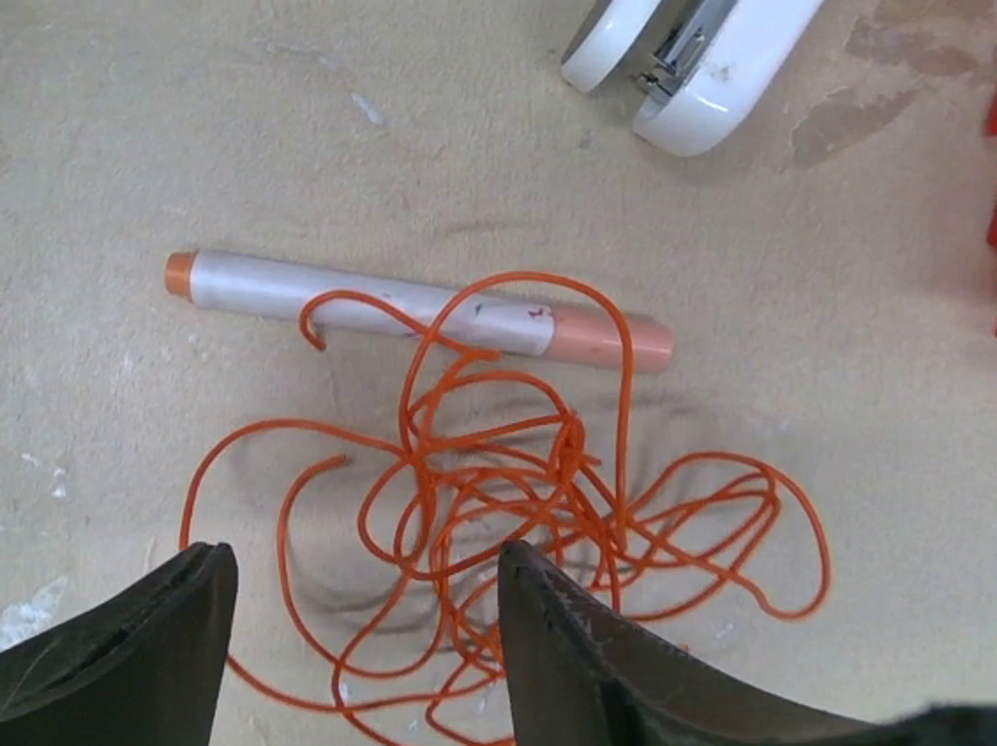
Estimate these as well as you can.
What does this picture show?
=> It shows a gripper's dark fingers over a messy pile of orange cord, with a marker and a white stapler-like object nearby on a beige surface.
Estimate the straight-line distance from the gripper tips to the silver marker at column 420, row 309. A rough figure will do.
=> 6 centimeters
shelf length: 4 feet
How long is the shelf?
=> The shelf is 4 feet long.
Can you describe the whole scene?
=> A tangle of thin orange cord lies on a worn beige surface, with part of it looping over a marker that has a pale barrel and pinkish-orange ends. A white object with a metal part, which looks like a stapler, is at the top, and bits of something red show at the right edge. Two dark gripper fingers reach in from the bottom.
